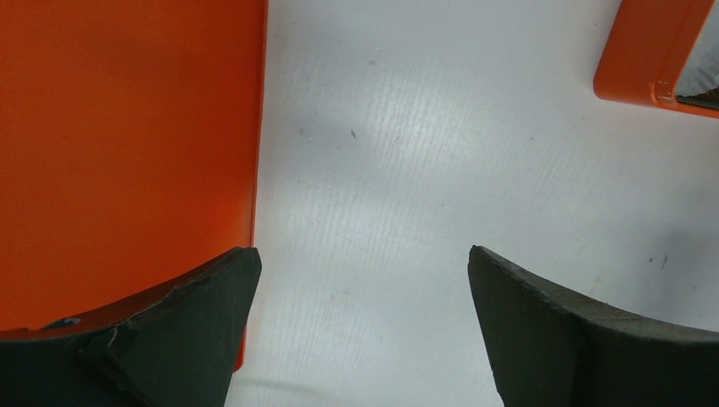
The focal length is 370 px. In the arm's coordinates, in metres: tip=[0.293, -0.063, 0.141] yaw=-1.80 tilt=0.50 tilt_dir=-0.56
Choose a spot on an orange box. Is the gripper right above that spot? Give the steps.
Orange box: pixel (657, 27)
Spot straight below the gripper: (332, 167)
Offset right in the picture: about 0.193 m
Offset up in the picture: about 0.090 m
Picture right, in the arm's axes = (cos(yaw), sin(yaw)) = (cos(-1.80), sin(-1.80)) = (-0.227, -0.974)
Picture up, in the arm's axes = (-sin(yaw), cos(yaw)) = (0.974, -0.227)
Move = offset right * picture right + offset up * picture up = 0.193 * (-0.227, -0.974) + 0.090 * (0.974, -0.227) = (0.044, -0.208) m
Target = tip + move = (0.293, -0.063) + (0.044, -0.208) = (0.337, -0.271) m
Distance to move = sqrt(0.044^2 + (-0.208)^2) = 0.213 m
Lined up (within 0.02 m)? 0.213 >= 0.02, so no
